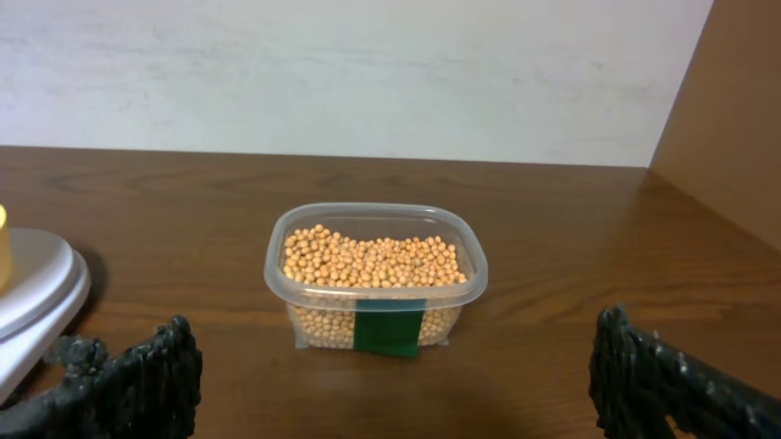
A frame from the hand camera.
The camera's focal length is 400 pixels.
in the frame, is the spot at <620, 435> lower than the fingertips yes
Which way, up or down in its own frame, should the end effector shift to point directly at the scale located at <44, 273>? down
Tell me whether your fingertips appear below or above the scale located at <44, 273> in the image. below
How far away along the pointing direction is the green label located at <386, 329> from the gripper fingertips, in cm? 14.8 centimetres
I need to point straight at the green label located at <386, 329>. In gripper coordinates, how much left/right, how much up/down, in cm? left 0.1 centimetres, then down 11.6 centimetres
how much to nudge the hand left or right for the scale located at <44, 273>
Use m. left 0.254 metres
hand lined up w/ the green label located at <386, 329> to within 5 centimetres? no
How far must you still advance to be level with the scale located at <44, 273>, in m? 0.173 metres
